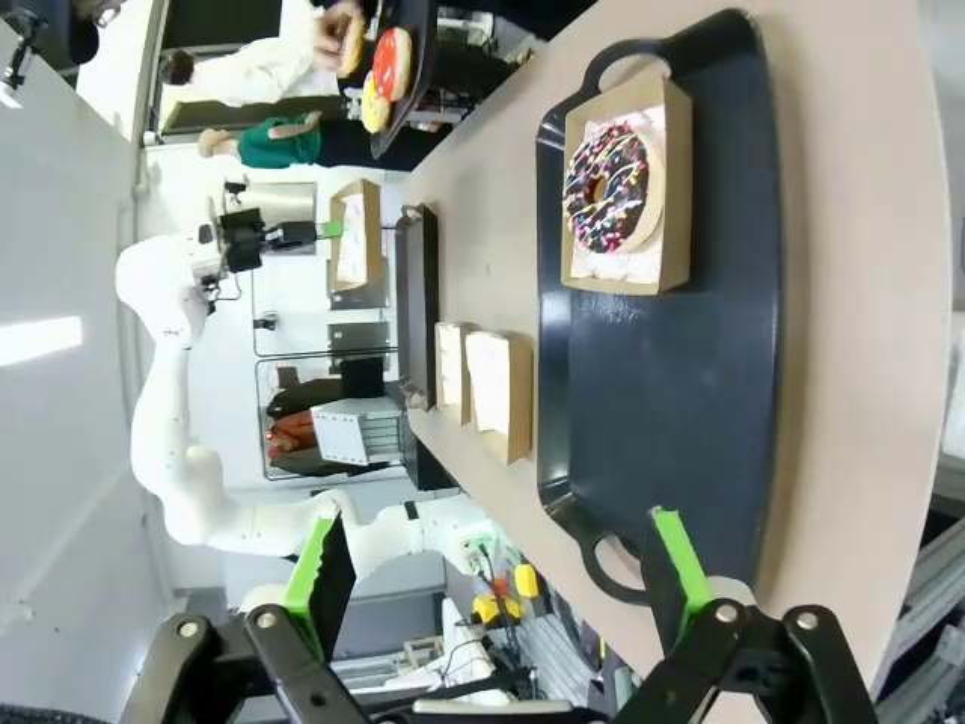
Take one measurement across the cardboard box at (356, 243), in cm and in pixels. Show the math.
Real size ≈ 14.4 cm
Edge pixels: (356, 181), (356, 287)
Size in the image = 287 − 181 = 106 px
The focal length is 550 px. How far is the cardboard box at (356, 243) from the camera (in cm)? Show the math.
Depth = focal length × real size / size in the image = 550 × 14.4 / 106 = 74.7 cm
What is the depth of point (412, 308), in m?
1.096
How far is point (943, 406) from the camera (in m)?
0.183
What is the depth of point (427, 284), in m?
0.961
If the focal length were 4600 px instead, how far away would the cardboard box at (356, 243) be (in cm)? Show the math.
Depth = focal length × real size / size in the image = 4600 × 14.4 / 106 = 624.9 cm
